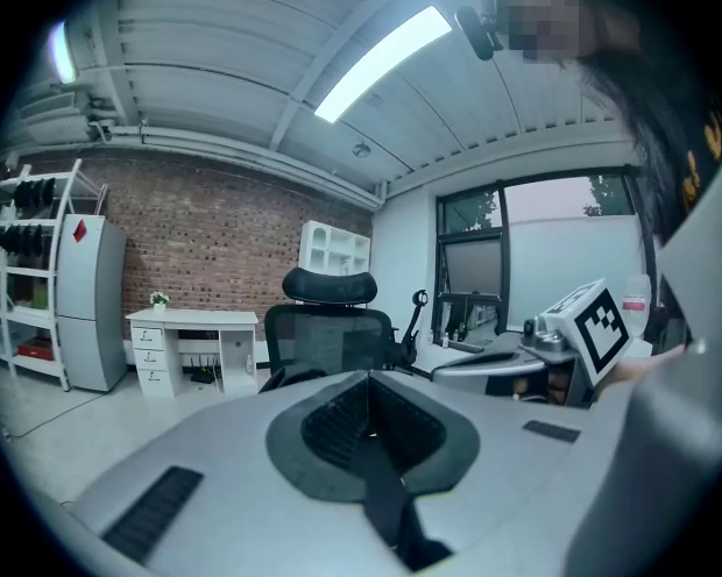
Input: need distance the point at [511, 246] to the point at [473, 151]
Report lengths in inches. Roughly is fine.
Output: 47 in.
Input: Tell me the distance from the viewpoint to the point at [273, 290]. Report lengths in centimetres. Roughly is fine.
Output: 203 cm.
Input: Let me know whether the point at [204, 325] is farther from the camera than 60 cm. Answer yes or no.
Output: Yes.
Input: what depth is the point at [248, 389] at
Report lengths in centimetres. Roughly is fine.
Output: 139 cm.
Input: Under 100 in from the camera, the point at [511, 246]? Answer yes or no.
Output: Yes.
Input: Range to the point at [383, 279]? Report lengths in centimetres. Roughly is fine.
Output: 263 cm.
